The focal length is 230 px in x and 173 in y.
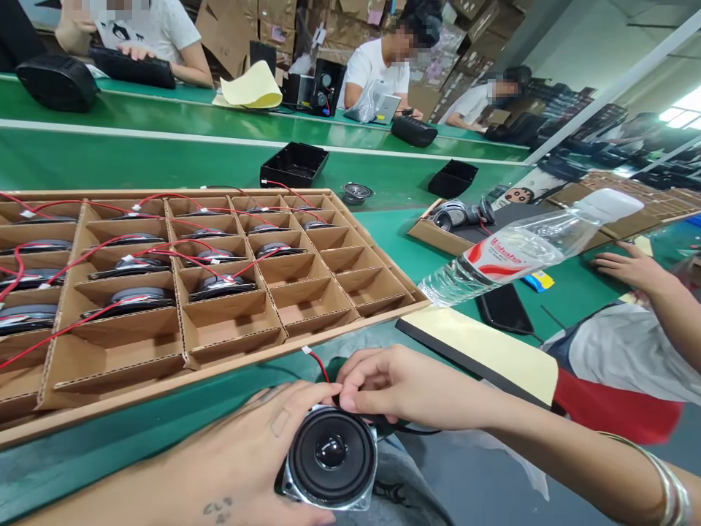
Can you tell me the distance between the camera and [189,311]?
182 mm

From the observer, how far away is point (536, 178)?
1.846 ft

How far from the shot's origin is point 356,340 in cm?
27.3

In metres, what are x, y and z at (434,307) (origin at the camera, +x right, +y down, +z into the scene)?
(0.122, 0.087, 0.356)

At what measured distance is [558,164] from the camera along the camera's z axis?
52.2 centimetres

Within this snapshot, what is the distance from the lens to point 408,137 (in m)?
1.126

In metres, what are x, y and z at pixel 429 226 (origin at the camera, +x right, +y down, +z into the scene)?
(0.143, -0.090, 0.444)

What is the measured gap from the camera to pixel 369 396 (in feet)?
0.588

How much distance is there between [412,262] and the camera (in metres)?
0.439

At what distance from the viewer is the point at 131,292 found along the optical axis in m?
0.185

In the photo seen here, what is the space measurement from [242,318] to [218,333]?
1.20 inches

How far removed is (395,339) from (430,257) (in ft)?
0.758

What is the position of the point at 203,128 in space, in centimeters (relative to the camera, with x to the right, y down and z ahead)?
(-83.8, -102.1, 119.4)

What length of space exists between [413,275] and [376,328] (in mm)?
170

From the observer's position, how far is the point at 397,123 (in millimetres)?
1188
